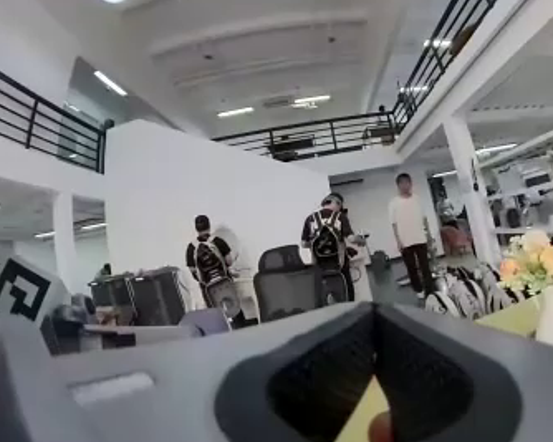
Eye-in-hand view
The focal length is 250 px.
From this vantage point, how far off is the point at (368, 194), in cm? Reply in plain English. The distance between the lens and the point at (368, 194) is 587.8 cm.
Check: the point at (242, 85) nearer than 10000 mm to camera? yes
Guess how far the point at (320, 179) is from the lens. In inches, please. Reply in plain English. Seen from the camera, the point at (320, 179) lies at a depth of 150.4 in.
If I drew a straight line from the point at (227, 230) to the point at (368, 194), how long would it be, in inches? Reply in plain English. The direct distance between the point at (227, 230) and the point at (368, 194) works out to 142.1 in.
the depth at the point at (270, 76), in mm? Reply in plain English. The point at (270, 76) has a depth from the camera of 6964 mm.
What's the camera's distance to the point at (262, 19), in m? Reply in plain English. The depth of the point at (262, 19) is 5.074 m.
